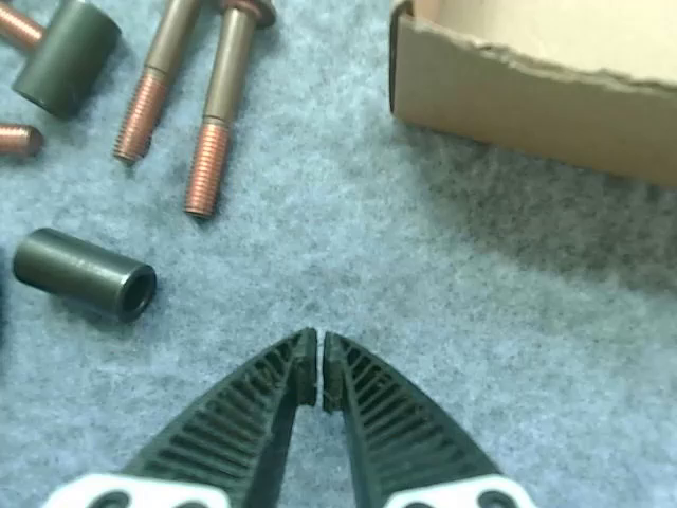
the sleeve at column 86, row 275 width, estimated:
1.5 cm
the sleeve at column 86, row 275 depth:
13.0 cm
